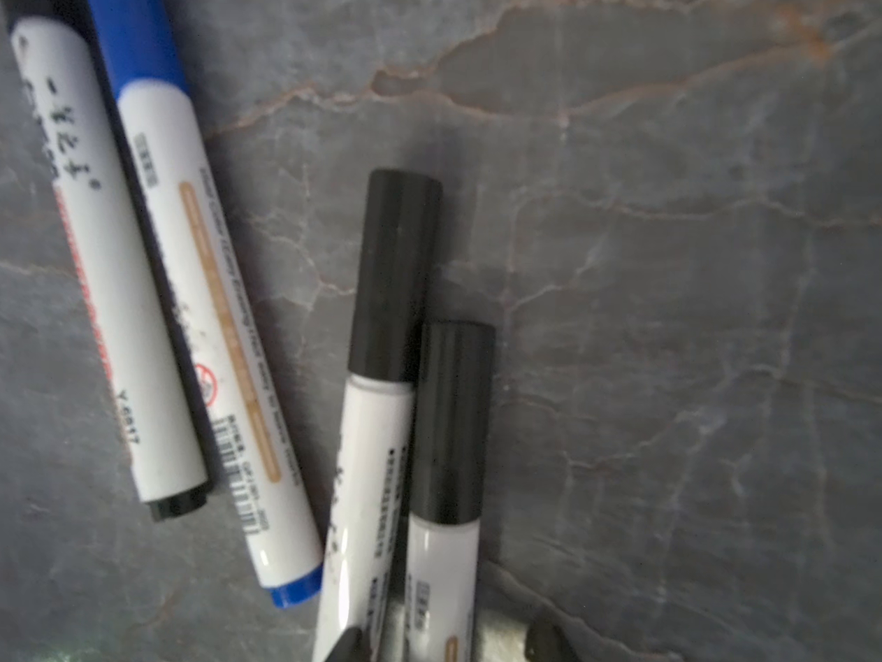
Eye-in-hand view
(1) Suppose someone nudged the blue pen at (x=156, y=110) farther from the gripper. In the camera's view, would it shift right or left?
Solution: Left.
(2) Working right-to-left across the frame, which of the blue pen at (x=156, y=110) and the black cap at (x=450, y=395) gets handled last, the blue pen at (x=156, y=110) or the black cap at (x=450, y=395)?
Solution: The blue pen.
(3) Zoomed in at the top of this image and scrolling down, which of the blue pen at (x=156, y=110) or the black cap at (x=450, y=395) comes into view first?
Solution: The blue pen.
